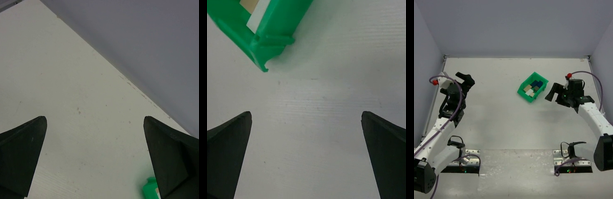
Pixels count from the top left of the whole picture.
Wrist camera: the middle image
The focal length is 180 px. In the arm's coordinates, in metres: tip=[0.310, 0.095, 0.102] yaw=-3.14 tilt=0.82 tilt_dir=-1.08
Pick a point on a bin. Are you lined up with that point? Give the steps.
Bin: at (282, 12)
Where the gripper would land if lowered vertically: (346, 89)
Error right in the picture ≈ -0.058 m
Error up in the picture ≈ 0.093 m
Picture right, in the arm's axes = (cos(yaw), sin(yaw)) = (cos(-3.14), sin(-3.14)) = (-1.000, -0.002)
Picture up, in the arm's axes = (-sin(yaw), cos(yaw)) = (0.002, -1.000)
Move = error right × picture right + error up × picture up = -0.058 × (-1.000, -0.002) + 0.093 × (0.002, -1.000) = (0.058, -0.093) m
Goal = tip + move = (0.310, 0.095) + (0.058, -0.093) = (0.368, 0.002) m
Length of the move = √(0.058² + (-0.093)²) = 0.110 m
Lined up (within 0.02 m)? 0.110 ≥ 0.02, so no
